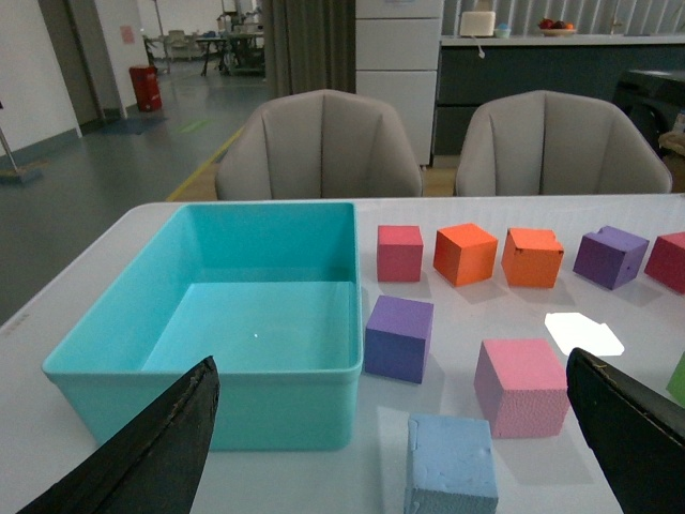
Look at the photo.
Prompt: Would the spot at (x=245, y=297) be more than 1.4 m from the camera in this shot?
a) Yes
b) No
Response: b) No

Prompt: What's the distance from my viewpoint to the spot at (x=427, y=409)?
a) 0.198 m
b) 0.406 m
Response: b) 0.406 m

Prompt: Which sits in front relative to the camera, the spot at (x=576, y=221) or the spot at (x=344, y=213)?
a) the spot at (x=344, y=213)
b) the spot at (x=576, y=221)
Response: a) the spot at (x=344, y=213)

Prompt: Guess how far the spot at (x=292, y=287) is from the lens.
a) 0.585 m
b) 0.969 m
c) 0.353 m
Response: a) 0.585 m

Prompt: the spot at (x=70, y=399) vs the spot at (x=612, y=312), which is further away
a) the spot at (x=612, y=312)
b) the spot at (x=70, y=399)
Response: a) the spot at (x=612, y=312)

